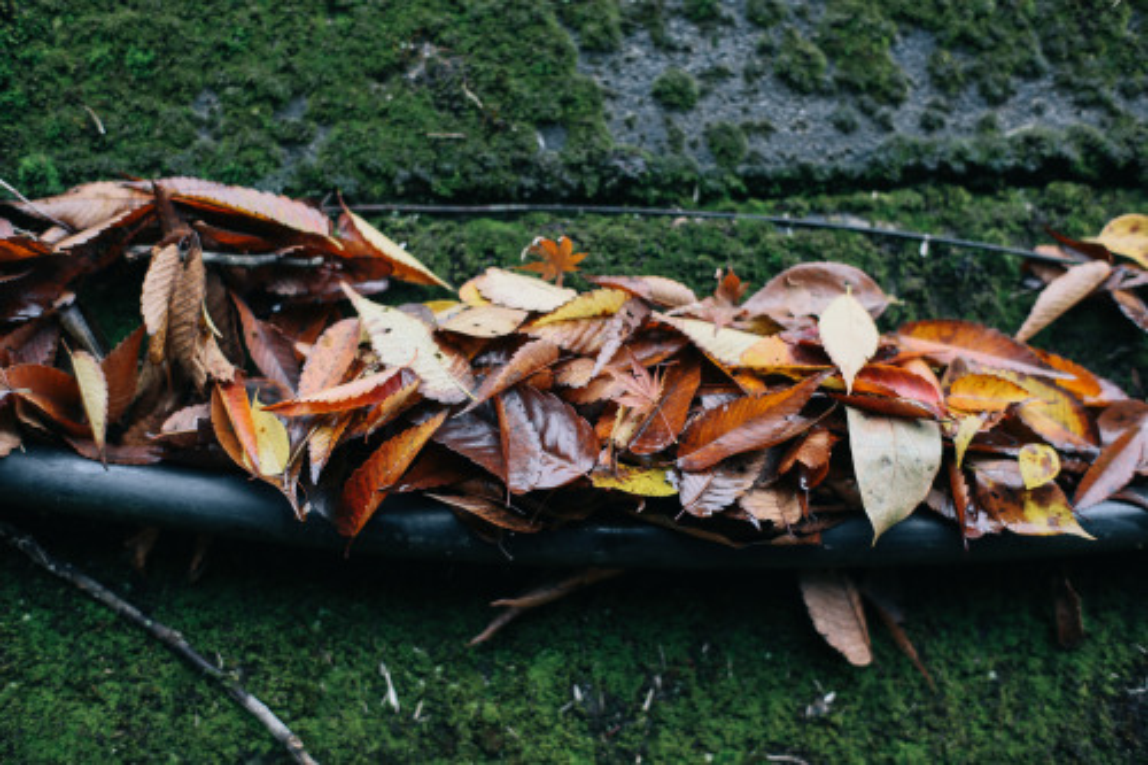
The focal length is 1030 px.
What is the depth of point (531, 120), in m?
0.639
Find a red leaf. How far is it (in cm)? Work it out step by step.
Location: (745, 426)
Edge pixels: (678, 456), (825, 375)
Apparent size = √((825 − 678)² + (456 − 375)²) = 168 px
Physical size ≈ 8.0 cm
Depth = focal length × physical size / apparent size = 1030 × 8.0 / 168 = 49.0 cm
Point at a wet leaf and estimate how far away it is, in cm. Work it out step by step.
Location: (970, 345)
Edge pixels: (898, 329), (1059, 373)
Apparent size = √((1059 − 898)² + (373 − 329)²) = 167 px
Physical size ≈ 9.3 cm
Depth = focal length × physical size / apparent size = 1030 × 9.3 / 167 = 57.4 cm
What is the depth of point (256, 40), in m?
0.626
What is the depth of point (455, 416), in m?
0.483
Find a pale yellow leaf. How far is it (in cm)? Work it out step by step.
Location: (891, 465)
Edge pixels: (891, 416), (894, 524)
Apparent size = √((894 − 891)² + (524 − 416)²) = 108 px
Physical size ≈ 5.1 cm
Depth = focal length × physical size / apparent size = 1030 × 5.1 / 108 = 48.6 cm
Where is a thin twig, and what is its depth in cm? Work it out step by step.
Location: (731, 217)
Edge pixels: (359, 210), (1061, 258)
Apparent size = √((1061 − 359)² + (258 − 210)²) = 704 px
Physical size ≈ 42.9 cm
Depth = focal length × physical size / apparent size = 1030 × 42.9 / 704 = 62.8 cm
